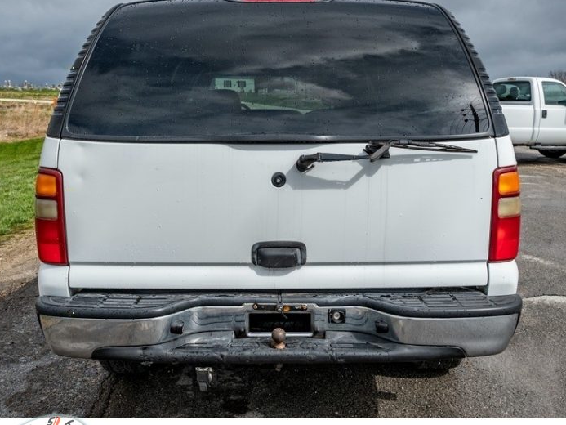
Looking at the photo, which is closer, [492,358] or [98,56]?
[98,56]

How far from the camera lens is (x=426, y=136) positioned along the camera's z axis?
7.77 feet

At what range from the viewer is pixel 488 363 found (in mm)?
3439

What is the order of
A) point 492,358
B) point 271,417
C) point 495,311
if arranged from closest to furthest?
point 495,311
point 271,417
point 492,358

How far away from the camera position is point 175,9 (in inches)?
107

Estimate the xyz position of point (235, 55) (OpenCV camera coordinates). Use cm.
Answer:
(-22, -73, 255)

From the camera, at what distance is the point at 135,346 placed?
2.35 meters

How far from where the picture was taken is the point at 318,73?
8.22ft

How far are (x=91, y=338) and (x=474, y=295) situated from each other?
5.51 feet

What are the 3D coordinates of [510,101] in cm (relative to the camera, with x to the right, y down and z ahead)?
(514, -251, 1228)

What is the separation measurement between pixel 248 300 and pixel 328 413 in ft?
3.03

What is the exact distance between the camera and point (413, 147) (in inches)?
91.5

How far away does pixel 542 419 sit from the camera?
9.35ft

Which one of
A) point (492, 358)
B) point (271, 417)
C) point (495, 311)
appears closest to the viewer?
point (495, 311)

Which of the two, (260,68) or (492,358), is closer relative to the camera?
(260,68)

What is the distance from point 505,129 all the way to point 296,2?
119 centimetres

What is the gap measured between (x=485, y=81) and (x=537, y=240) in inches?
165

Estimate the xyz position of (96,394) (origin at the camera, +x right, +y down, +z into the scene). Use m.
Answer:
(-1.03, 1.01, 3.10)

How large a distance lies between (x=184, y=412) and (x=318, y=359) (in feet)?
3.34

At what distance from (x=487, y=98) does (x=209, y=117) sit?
4.14 feet

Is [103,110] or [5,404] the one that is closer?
[103,110]

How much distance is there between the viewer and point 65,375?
333 cm

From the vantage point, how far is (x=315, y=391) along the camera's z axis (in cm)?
311
